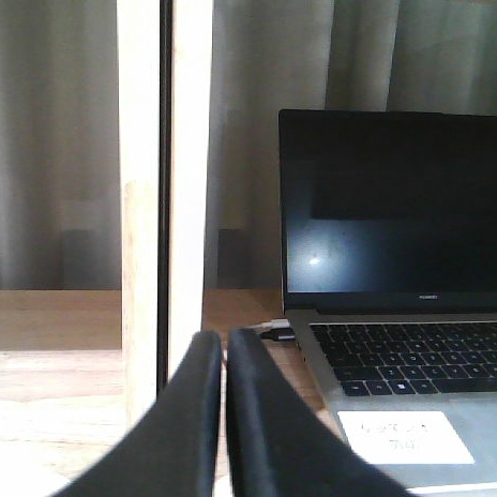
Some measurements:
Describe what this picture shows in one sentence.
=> An open laptop with a dark screen sits on a wooden surface beside pale upright posts, with a greyish curtain behind and dark gripper fingers in the foreground.
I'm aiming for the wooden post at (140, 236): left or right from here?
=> left
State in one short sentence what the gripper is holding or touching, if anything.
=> The gripper doesn't appear to be holding anything.
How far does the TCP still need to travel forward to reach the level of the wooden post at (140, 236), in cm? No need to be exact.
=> 14
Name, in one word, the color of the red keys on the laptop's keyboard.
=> Black
